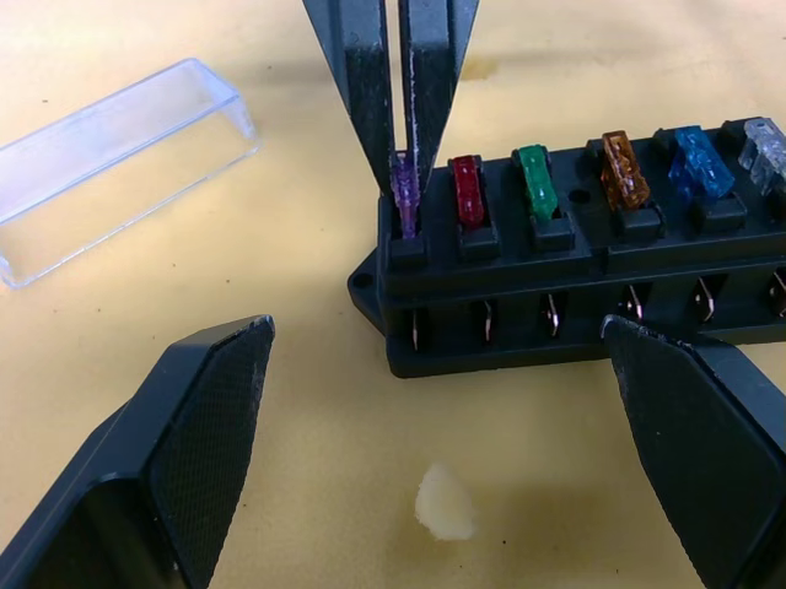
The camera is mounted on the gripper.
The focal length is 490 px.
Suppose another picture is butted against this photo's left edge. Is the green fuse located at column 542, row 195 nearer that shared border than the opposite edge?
no
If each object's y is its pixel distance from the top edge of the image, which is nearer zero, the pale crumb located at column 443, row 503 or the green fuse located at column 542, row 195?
the green fuse
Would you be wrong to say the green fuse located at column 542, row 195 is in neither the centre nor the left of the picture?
no
